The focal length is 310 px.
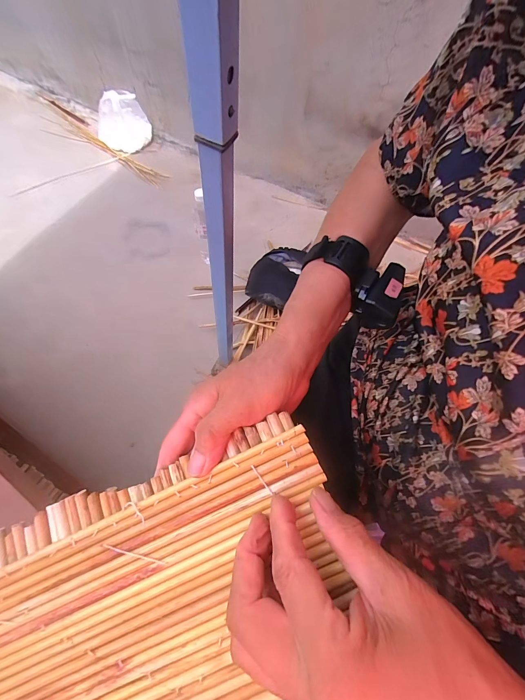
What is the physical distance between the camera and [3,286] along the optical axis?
0.893 metres

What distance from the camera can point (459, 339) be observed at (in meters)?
0.191

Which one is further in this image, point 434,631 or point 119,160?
point 119,160

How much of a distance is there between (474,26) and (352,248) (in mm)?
149

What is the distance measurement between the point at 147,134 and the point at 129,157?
120 mm

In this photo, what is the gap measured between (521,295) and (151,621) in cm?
28.4

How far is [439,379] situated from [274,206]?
3.321 ft

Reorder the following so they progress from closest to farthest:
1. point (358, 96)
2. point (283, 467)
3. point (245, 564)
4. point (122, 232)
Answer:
point (245, 564), point (283, 467), point (358, 96), point (122, 232)

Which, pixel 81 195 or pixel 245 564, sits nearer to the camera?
pixel 245 564

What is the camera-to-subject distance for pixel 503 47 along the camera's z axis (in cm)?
16.5

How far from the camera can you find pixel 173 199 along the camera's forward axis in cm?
107.0

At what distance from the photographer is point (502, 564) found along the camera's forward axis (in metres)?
0.218

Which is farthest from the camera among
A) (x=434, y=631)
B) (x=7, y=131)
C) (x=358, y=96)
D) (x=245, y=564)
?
(x=7, y=131)

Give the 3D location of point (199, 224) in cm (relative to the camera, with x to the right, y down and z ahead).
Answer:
(-16.6, -33.4, 82.2)

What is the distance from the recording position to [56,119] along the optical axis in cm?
124.8

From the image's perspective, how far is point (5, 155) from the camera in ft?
3.963

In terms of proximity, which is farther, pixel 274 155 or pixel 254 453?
pixel 274 155

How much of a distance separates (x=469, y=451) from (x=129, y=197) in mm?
1190

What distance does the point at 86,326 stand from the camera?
35.59 inches

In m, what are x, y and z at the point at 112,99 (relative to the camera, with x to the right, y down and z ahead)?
(-0.510, -0.854, 1.057)

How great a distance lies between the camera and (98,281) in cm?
94.6

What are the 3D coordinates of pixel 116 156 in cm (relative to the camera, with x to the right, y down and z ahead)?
(-54.3, -72.1, 115.7)

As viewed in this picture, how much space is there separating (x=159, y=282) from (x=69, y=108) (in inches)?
39.14
